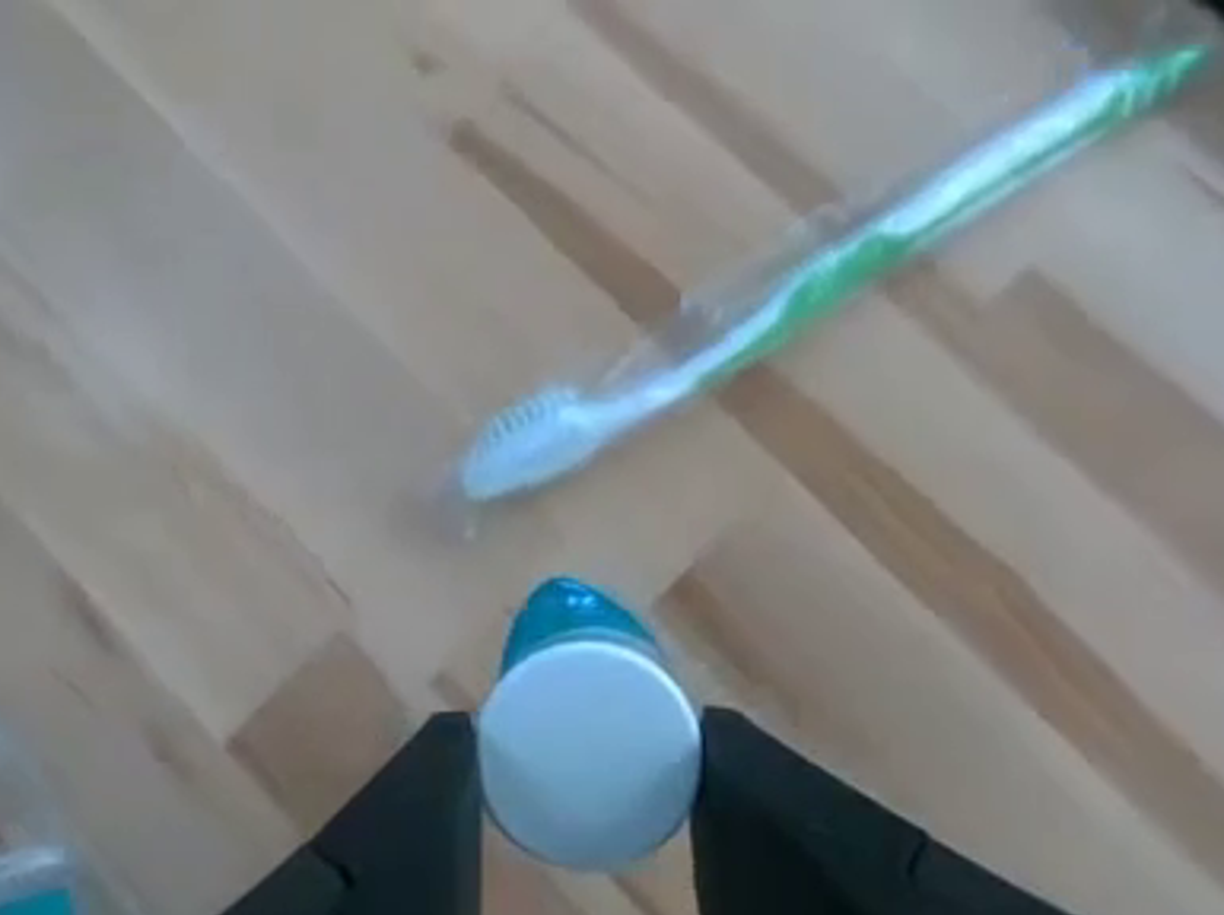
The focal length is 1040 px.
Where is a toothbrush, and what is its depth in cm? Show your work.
Position in the image: (545, 440)
Endpoints: (461, 485), (1204, 62)
Size in pixels = √((1204 - 461)² + (485 - 62)²) = 855 px
Real size ≈ 19.0 cm
Depth = focal length · real size / size in pixels = 1040 · 19.0 / 855 = 23.1 cm
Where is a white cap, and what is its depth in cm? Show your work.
Position in the image: (586, 719)
Endpoints: (588, 640), (588, 868)
Size in pixels = 868 - 640 = 228 px
Real size ≈ 2.2 cm
Depth = focal length · real size / size in pixels = 1040 · 2.2 / 228 = 10.0 cm
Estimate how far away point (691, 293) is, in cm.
23.5
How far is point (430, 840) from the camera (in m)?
0.075
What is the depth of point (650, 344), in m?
0.234
